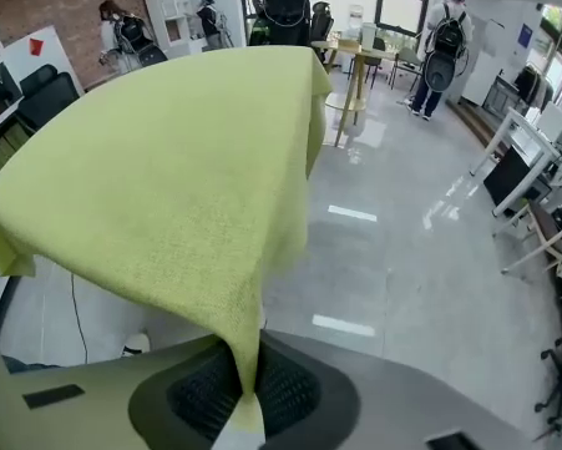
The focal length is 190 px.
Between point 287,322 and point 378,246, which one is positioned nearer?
point 287,322

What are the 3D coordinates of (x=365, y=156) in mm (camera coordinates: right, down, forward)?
(965, -770, 2097)

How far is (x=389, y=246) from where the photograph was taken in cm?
142.5

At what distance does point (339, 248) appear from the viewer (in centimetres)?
139.0

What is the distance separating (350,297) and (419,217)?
1.053 meters

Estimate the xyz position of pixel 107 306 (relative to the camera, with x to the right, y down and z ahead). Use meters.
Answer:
(-1.281, 0.604, 1.015)

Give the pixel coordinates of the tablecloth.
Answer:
(172, 191)

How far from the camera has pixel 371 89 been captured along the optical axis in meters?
3.780

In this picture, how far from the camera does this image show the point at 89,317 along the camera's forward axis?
3.054 feet

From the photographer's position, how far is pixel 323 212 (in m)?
1.581

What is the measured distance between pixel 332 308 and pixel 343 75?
17.873ft

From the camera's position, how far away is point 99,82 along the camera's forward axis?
5.774 feet

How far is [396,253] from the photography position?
4.556ft

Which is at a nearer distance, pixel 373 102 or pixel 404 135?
pixel 404 135

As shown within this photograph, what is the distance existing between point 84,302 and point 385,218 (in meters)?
2.616

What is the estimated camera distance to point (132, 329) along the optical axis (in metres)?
0.944

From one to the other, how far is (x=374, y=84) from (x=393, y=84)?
737 mm

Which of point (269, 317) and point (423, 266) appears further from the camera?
point (423, 266)
